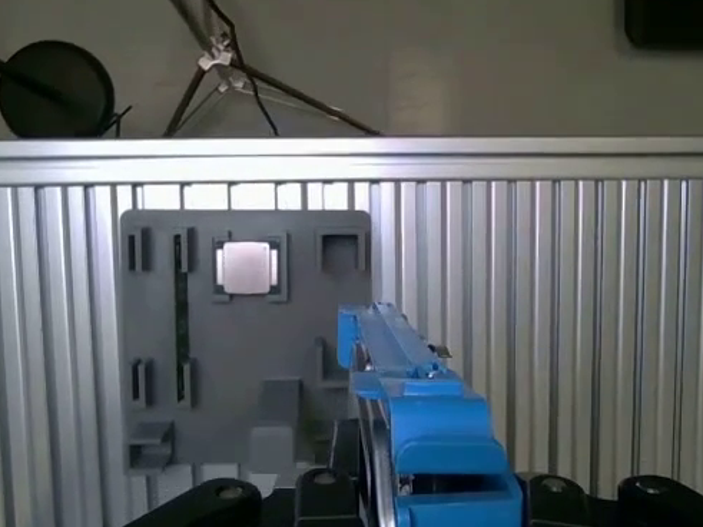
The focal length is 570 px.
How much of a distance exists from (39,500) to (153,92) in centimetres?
96.3

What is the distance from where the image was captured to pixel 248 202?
47.1 cm

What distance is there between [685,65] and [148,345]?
139.9cm

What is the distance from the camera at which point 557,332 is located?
19.89 inches

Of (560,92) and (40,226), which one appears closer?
(40,226)

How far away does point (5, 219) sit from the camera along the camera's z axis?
456 mm

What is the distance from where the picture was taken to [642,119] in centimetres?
133.7

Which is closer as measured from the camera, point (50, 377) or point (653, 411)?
point (50, 377)

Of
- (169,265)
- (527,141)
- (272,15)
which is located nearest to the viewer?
(169,265)

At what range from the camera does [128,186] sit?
1.517 feet

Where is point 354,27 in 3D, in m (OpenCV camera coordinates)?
(0.006, -0.530, 1.273)

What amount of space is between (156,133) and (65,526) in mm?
931

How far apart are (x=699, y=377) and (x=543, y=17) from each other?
104.6 centimetres

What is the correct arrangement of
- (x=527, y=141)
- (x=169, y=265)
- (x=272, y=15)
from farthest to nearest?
(x=272, y=15) → (x=527, y=141) → (x=169, y=265)

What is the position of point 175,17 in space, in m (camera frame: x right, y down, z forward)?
(-0.384, -0.535, 1.226)

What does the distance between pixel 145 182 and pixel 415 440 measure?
0.406 metres

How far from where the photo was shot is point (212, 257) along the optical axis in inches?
17.95

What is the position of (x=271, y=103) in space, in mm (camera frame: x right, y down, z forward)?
(-176, -350, 1241)

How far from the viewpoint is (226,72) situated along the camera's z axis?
41.55 inches

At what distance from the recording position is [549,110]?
132.0cm

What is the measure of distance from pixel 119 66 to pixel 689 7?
127.6 centimetres

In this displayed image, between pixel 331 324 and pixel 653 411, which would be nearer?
pixel 331 324

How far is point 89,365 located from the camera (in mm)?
465
